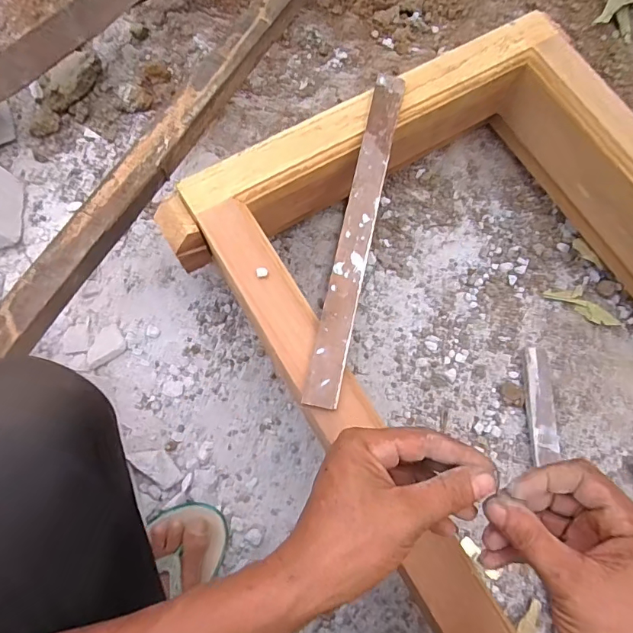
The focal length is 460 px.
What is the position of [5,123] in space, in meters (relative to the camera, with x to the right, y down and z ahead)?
(-0.469, -0.290, 0.698)

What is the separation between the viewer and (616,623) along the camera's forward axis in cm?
24.5

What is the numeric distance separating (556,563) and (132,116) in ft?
2.554

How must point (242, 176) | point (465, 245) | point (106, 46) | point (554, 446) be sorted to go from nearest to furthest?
1. point (242, 176)
2. point (554, 446)
3. point (465, 245)
4. point (106, 46)

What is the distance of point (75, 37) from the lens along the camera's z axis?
0.624 m

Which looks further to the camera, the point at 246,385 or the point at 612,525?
the point at 246,385

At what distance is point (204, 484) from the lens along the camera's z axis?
588mm

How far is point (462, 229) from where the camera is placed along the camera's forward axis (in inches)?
25.89

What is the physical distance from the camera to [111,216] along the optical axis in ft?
1.773

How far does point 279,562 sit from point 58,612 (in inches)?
5.18

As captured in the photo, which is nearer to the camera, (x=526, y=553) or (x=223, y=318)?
(x=526, y=553)

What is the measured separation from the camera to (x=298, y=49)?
2.508 ft

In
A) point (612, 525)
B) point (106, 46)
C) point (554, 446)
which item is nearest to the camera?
point (612, 525)

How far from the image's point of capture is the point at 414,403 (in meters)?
0.611

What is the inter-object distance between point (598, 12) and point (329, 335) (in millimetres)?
724

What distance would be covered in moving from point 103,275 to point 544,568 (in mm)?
615

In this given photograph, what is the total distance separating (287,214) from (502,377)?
35.0 cm

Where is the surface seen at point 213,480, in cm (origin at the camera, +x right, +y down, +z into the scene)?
(-13.2, 21.0, 59.2)

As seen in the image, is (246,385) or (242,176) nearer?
(242,176)

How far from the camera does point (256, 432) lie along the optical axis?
0.603 meters

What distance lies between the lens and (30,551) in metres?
0.252

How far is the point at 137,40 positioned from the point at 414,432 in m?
0.785

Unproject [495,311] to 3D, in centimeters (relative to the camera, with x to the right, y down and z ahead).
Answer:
(24.4, -0.7, 63.1)
